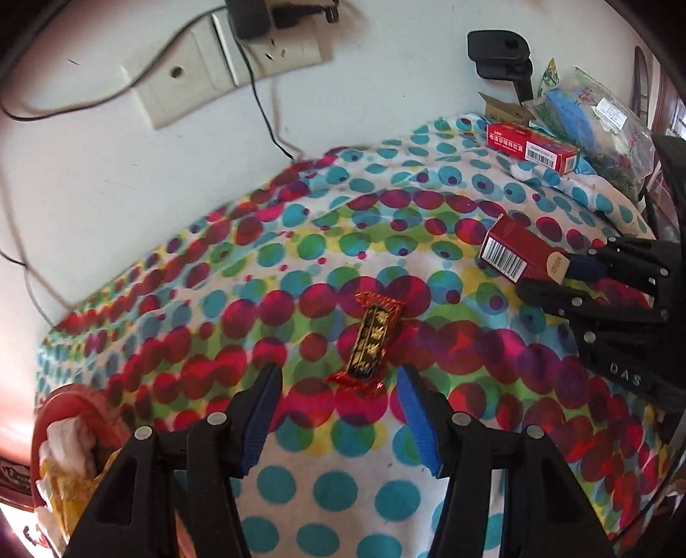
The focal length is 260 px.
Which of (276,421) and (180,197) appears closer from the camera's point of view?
(276,421)

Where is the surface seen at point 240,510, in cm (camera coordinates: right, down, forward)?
(-5.7, 12.5, 10.8)

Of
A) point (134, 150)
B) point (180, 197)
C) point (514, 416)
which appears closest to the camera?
point (514, 416)

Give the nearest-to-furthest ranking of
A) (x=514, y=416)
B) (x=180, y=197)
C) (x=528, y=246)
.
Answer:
(x=514, y=416) → (x=528, y=246) → (x=180, y=197)

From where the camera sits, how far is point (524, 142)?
0.663ft

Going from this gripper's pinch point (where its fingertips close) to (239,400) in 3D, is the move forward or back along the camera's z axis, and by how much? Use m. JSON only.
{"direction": "back", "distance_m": 0.048}

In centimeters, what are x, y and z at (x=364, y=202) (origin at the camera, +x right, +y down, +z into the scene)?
(2.2, -8.1, 21.8)

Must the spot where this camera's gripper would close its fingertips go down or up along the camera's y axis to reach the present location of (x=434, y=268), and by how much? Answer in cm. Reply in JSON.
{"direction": "up", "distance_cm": 5.4}

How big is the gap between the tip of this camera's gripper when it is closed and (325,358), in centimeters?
2.4

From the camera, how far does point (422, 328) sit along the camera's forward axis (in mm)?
153

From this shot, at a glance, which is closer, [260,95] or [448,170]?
[260,95]

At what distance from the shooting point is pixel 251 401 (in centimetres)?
8.2

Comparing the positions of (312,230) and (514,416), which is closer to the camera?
(514,416)

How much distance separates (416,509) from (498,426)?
63 millimetres

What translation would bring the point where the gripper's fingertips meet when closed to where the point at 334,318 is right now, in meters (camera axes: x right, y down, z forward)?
(-0.002, -0.021, 0.036)

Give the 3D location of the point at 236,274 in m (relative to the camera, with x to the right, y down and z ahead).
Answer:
(-0.082, -0.018, 0.201)

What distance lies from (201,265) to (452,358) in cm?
21.5

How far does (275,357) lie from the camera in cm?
15.8

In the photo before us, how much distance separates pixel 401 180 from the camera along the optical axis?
227 mm

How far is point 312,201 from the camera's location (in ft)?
0.74

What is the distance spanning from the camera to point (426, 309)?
159 mm

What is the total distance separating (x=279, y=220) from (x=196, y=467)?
0.21 m

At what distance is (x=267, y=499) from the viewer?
11.2 cm

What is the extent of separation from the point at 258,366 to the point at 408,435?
9.8 centimetres

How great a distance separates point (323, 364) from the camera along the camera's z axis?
5.96 inches

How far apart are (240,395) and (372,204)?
18.6cm

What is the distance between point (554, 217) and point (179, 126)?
0.36 meters
